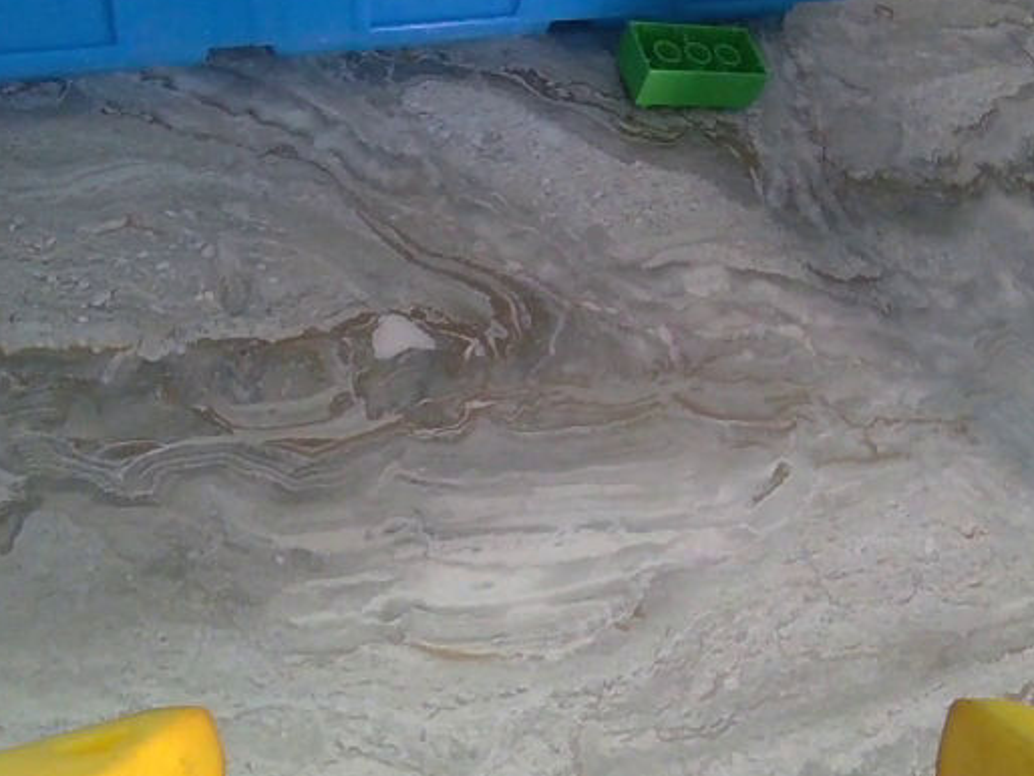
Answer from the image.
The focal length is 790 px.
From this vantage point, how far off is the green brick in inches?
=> 14.0 inches
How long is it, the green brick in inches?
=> 2.8 inches
